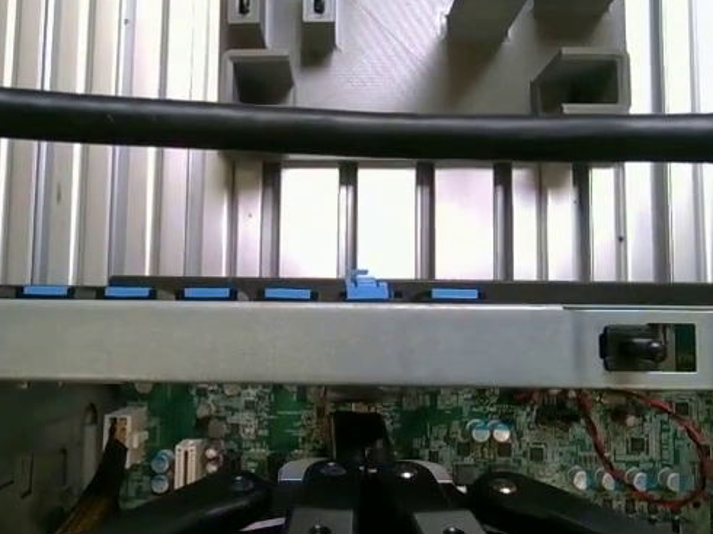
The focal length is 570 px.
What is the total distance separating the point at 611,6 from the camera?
0.305 meters

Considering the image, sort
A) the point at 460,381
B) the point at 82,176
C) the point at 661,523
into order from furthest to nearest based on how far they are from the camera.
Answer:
the point at 82,176 → the point at 661,523 → the point at 460,381

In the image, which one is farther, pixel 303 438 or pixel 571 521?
pixel 303 438

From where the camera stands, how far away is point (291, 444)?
0.262 meters

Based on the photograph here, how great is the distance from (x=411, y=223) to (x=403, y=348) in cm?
18.3

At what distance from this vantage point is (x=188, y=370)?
0.114m

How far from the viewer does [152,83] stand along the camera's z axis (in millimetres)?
294

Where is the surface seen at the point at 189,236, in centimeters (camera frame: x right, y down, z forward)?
(-8.5, -1.6, 28.7)

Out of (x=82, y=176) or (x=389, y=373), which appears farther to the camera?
(x=82, y=176)

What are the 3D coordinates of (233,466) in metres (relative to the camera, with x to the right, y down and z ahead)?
(-0.056, 0.090, 0.253)

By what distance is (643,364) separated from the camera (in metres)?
0.120

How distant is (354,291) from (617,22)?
0.245 meters

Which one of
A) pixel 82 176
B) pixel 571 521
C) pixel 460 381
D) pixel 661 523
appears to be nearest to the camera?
pixel 571 521

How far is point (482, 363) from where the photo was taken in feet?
0.386

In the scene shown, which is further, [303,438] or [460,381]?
[303,438]

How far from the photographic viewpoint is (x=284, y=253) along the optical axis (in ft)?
0.949

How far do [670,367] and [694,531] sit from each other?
19.1 cm

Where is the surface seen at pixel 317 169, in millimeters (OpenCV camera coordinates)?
(-20, -50, 294)

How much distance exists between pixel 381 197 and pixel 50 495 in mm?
200

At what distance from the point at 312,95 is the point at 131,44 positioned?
0.101 m

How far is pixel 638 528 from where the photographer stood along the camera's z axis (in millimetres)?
94

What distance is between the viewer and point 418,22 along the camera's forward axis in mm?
298

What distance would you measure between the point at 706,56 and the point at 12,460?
0.369 meters
